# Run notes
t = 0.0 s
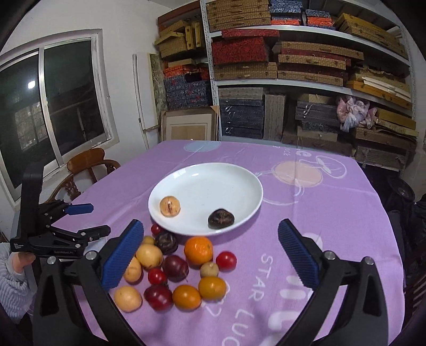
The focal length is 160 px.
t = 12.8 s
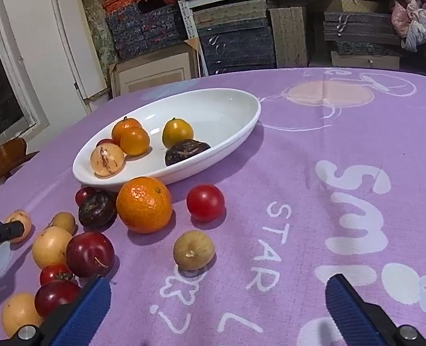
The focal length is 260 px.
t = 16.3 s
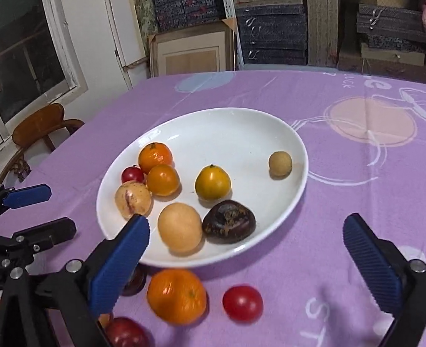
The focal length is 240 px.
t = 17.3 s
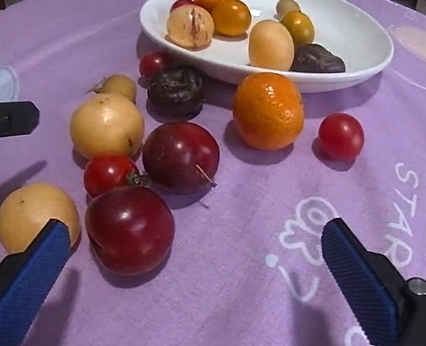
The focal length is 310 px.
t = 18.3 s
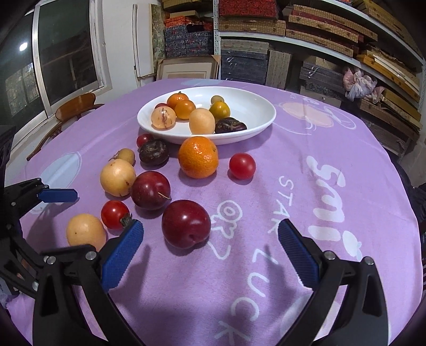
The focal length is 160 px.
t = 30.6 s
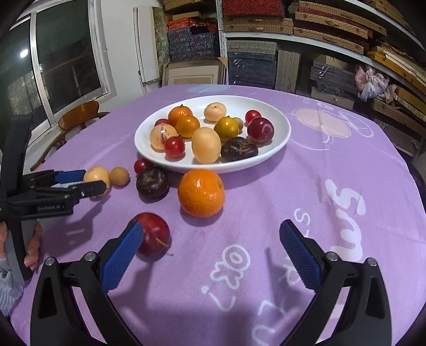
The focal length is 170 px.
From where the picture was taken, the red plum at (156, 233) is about 12.7 cm away.
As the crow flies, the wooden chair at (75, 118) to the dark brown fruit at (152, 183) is 103.9 cm.
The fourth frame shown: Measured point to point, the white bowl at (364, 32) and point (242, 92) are 21.6 cm apart.
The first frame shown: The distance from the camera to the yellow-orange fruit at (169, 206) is 33.2 cm.
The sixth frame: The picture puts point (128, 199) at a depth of 19.5 cm.
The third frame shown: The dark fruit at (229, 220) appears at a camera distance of 21.0 cm.
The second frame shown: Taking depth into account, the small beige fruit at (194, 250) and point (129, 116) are 33.1 cm apart.
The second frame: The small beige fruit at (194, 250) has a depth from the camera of 16.8 cm.
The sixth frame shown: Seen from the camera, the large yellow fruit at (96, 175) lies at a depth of 18.5 cm.
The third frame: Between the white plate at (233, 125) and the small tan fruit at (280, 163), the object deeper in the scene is the white plate.
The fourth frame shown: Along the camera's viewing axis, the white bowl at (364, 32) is 28.6 cm out.
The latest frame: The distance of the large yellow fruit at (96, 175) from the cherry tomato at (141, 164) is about 6.7 cm.
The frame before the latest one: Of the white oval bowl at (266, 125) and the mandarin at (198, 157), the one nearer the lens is the mandarin.
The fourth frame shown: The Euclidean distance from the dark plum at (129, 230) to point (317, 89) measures 16.4 cm.
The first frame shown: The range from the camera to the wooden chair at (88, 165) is 91.2 cm.
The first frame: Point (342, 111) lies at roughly 85.1 cm from the camera.
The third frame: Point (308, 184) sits 25.8 cm from the camera.
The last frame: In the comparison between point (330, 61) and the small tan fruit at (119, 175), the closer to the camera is the small tan fruit at (119, 175).
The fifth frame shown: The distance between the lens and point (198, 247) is 13.7 cm.
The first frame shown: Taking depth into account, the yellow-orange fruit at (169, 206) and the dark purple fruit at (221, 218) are 11.2 cm apart.
